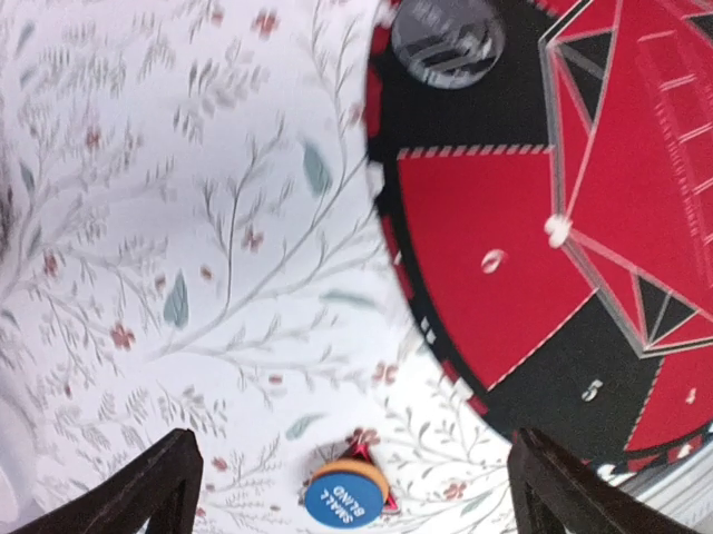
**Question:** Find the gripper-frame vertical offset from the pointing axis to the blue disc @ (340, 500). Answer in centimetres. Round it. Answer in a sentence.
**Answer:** In the gripper's frame, the vertical correction needed to align with the blue disc @ (340, 500) is 13 centimetres down.

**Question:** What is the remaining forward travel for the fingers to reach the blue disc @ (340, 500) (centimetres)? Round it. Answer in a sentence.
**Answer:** The gripper's remaining advance to be level with the blue disc @ (340, 500) is 6 centimetres.

